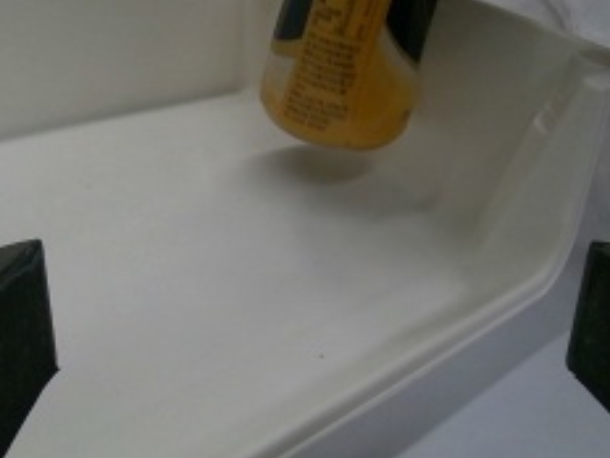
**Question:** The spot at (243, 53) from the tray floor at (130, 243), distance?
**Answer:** 0.143 m.

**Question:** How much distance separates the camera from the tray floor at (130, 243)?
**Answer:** 0.207 m.

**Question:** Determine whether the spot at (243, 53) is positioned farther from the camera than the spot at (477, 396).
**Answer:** Yes.

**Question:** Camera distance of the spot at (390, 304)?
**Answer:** 0.202 m.

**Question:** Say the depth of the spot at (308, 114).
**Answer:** 0.217 m.

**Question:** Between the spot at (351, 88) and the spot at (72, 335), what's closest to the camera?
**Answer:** The spot at (72, 335).

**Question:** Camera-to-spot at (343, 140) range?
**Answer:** 0.220 m.

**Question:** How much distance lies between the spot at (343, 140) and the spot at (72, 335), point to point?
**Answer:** 0.119 m.

